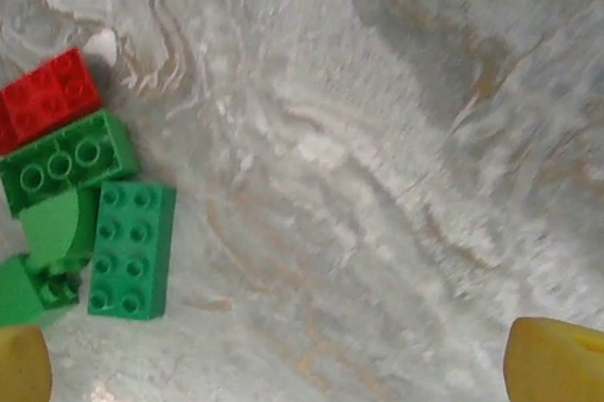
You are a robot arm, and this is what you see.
For the green block seen at column 130, row 267 to end up at the green brick seen at column 7, row 296, does it shift right or left? -> left
is the green block seen at column 130, row 267 more than 2in across -> no
Against the red lego seen at column 54, row 94, is the green brick seen at column 7, row 296 down or up in the picture? -> down
Which vertical direction in the frame gets the green block seen at column 130, row 267 over to the red lego seen at column 54, row 94? -> up
